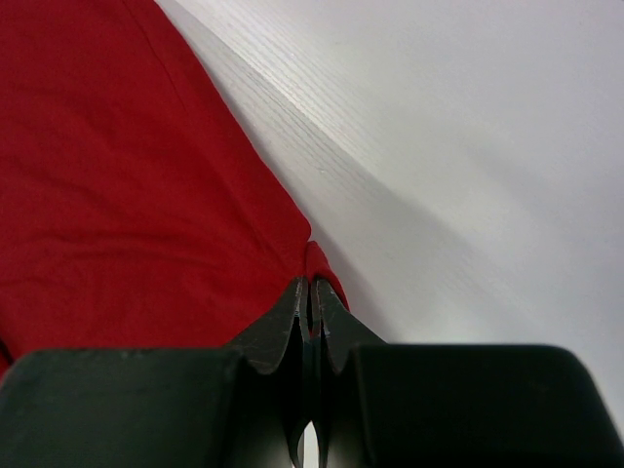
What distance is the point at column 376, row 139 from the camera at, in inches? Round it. I'd say 9 in.
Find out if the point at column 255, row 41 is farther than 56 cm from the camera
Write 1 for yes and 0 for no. 0
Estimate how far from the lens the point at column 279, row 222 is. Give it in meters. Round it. The point at column 279, row 222 sits about 0.24 m away.
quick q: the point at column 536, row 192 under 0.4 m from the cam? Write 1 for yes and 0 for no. 1
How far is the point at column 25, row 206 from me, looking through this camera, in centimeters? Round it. That's 29 cm.
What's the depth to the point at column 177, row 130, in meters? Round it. The depth is 0.26 m.
